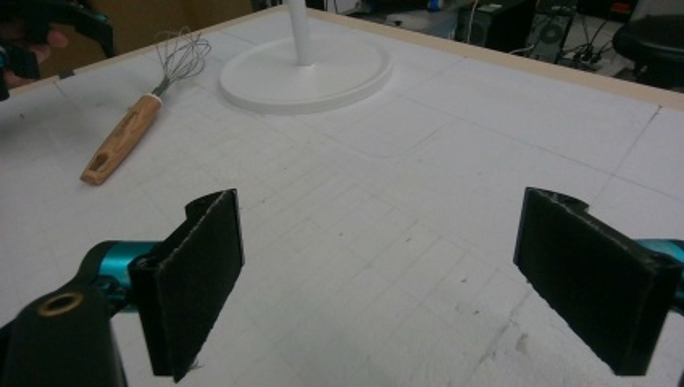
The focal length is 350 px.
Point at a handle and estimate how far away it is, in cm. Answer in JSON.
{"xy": [125, 137], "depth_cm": 32.5}
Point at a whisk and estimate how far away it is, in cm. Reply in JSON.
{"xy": [184, 49], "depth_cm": 54.1}
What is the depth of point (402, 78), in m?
0.403
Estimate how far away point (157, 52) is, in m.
0.542
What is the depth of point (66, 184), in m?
0.302
